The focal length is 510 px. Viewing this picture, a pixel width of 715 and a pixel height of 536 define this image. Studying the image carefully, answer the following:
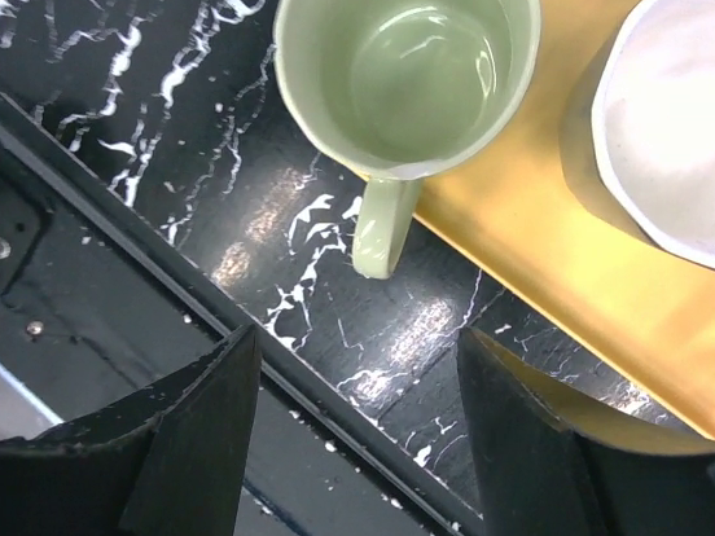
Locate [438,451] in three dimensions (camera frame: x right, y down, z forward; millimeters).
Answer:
(45, 102, 280)

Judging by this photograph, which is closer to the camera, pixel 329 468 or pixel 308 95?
pixel 308 95

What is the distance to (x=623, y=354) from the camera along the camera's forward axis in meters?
0.245

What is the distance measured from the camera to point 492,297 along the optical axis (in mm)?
259

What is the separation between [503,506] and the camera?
101 millimetres

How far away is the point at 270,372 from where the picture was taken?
0.297 meters

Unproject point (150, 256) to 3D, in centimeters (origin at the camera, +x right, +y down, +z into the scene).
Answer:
(-12.2, -0.7, 30.2)

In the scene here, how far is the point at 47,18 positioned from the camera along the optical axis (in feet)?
0.954

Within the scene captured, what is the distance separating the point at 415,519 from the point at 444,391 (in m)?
0.081

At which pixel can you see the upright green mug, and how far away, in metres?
(406,61), 0.246 metres

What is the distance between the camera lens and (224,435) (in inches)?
4.22

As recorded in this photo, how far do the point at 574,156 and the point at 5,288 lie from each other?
336 mm

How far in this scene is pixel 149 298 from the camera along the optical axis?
0.304m

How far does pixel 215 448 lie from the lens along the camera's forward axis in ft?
0.330

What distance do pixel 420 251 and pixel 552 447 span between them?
19.2 centimetres

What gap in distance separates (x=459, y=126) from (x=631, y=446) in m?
0.199

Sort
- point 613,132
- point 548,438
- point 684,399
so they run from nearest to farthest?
point 548,438 < point 613,132 < point 684,399

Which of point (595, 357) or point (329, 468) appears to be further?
point (329, 468)
